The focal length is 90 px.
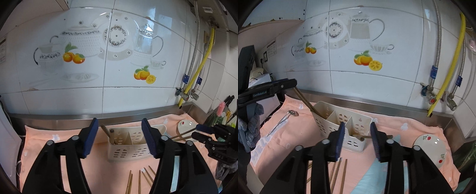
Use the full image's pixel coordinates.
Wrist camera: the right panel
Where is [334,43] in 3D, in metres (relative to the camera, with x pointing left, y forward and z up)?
(0.080, 0.278, 0.209)

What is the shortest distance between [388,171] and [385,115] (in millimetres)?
330

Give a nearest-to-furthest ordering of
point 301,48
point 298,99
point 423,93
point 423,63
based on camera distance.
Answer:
point 423,63, point 423,93, point 301,48, point 298,99

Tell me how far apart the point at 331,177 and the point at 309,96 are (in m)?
0.386

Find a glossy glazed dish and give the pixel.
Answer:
(431, 149)

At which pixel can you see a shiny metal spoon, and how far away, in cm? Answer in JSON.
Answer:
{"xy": [292, 113], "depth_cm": 40.9}

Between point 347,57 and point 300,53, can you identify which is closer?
point 347,57

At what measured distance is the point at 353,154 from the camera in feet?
0.966

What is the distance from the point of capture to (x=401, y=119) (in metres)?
0.350

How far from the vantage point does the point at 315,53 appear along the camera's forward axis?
1.031 feet

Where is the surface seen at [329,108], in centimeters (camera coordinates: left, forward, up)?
(9.6, 31.3, -2.5)

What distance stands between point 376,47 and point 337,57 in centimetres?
14.6

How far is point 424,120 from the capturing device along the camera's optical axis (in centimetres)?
32.7

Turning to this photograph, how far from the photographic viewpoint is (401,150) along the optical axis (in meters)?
0.066

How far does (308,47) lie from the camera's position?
30.2 centimetres

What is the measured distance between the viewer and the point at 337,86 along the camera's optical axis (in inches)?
15.02

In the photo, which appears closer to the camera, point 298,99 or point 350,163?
point 350,163

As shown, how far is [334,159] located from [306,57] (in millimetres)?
420

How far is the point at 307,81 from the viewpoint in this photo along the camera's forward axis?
407 mm
